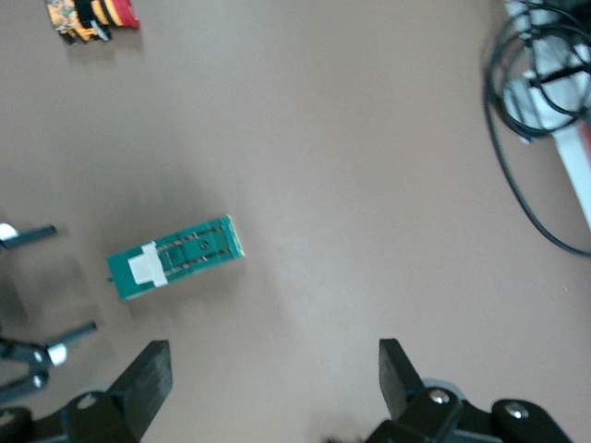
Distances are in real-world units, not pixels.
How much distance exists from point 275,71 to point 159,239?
0.219 metres

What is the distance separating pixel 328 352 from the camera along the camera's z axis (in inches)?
14.99

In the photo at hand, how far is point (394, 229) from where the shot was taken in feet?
1.309

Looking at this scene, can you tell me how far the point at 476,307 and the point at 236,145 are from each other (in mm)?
326

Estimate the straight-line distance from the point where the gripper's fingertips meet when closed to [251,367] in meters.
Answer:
0.228

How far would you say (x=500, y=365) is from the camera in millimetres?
406

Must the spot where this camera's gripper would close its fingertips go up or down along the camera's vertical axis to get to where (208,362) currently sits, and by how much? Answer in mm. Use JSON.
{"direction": "down", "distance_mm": 83}

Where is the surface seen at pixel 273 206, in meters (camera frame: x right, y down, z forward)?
(-0.026, -0.018, 0.383)

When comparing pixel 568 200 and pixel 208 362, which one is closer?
pixel 208 362

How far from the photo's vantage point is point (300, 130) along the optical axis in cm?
39.2

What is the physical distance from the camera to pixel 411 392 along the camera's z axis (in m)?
0.113

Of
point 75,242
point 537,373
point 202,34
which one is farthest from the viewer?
point 537,373

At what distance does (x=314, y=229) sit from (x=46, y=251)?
26.9 centimetres

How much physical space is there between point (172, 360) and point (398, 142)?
33.8 cm

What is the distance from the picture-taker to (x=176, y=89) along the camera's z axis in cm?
37.8

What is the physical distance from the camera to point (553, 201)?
1.403 ft

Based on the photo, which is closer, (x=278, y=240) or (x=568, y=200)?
(x=278, y=240)

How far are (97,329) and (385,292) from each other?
11.81 inches

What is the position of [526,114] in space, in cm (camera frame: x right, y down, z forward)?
(27.8, -13.2, 43.0)

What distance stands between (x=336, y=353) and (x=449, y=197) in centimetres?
21.8

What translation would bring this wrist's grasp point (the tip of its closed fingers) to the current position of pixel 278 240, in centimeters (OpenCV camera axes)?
(-1.0, -4.1, 21.7)

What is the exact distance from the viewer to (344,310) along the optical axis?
38.6 cm

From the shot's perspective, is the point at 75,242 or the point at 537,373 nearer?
the point at 75,242

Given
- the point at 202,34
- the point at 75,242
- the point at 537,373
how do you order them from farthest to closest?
the point at 537,373
the point at 202,34
the point at 75,242

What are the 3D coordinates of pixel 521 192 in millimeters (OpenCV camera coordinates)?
(266, -36, 422)

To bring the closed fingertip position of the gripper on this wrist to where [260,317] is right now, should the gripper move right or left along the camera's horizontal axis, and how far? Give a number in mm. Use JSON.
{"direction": "left", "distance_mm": 28}

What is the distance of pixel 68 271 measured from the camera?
0.351m
